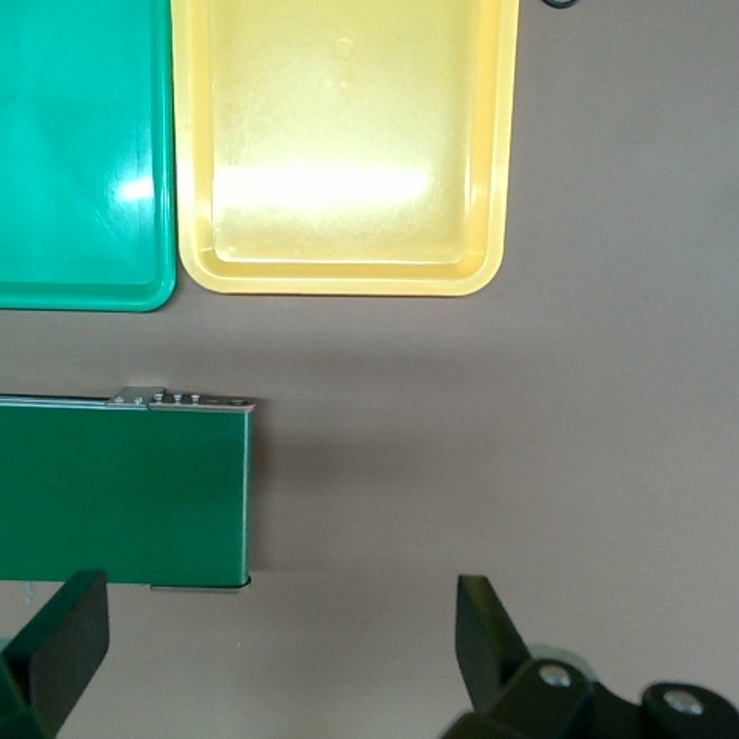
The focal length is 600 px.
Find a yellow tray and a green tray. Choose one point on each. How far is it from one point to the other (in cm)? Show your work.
Yellow tray: at (345, 123), depth ≈ 49.2 cm
Green tray: at (10, 123), depth ≈ 48.6 cm
Difference across the image ≈ 27.6 cm
Depth difference = 49.2 - 48.6 = 0.6 cm
Total distance = √(difference across the image² + depth difference²) = √(27.6² + 0.6²) = 27.6 cm
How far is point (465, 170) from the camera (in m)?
0.502
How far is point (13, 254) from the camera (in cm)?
50.5
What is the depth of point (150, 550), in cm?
48.6
